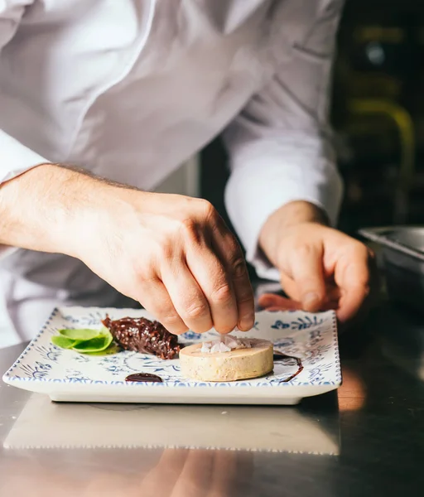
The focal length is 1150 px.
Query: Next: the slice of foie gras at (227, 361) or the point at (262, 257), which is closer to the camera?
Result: slice of foie gras at (227, 361)
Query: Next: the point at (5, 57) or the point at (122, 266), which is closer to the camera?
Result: point at (122, 266)
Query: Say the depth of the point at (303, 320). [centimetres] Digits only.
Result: 99.4
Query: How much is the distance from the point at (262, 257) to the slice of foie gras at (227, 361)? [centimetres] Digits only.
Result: 38.6
